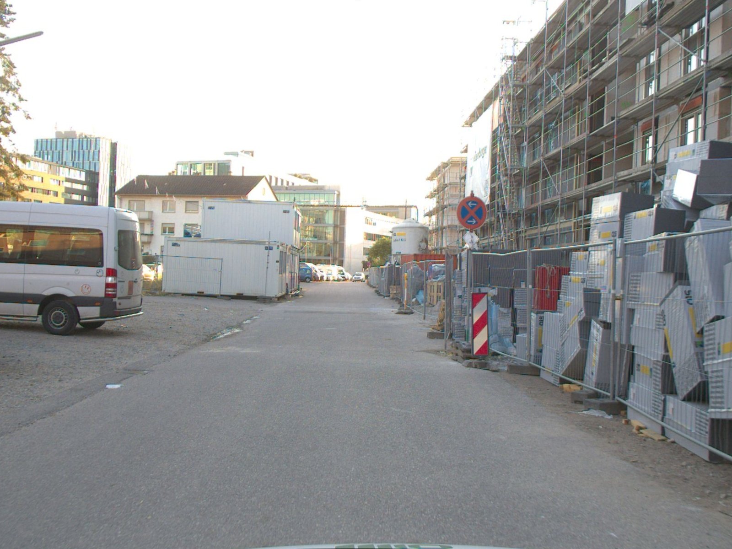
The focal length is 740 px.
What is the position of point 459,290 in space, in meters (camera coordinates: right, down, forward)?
(2.21, 0.37, 17.61)

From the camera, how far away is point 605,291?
920cm

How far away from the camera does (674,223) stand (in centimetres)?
978

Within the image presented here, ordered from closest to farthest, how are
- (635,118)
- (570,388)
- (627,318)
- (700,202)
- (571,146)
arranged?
(627,318) → (700,202) → (570,388) → (635,118) → (571,146)

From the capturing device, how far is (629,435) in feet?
24.9

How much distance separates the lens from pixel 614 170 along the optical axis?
2949 centimetres

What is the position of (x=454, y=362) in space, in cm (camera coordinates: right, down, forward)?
(160, 152, 1343)

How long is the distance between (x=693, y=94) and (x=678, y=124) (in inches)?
96.8

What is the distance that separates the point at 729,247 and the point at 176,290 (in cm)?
3443

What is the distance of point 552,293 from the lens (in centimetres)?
1551

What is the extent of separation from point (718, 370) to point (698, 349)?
18.5 inches

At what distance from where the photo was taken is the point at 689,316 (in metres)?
7.05

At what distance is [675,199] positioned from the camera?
10420mm

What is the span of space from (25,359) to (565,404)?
27.4ft

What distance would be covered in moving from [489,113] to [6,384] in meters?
41.5

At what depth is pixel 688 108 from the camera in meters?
22.2

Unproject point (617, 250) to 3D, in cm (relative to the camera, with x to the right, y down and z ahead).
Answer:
(301, -28, 889)

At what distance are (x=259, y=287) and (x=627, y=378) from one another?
30.6 meters

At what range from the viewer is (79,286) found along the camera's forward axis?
15.2 m

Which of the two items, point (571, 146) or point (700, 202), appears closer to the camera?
point (700, 202)

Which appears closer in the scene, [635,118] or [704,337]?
[704,337]

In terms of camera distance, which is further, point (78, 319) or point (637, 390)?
point (78, 319)

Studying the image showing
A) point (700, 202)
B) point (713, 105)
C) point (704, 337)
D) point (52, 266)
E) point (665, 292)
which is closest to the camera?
point (704, 337)
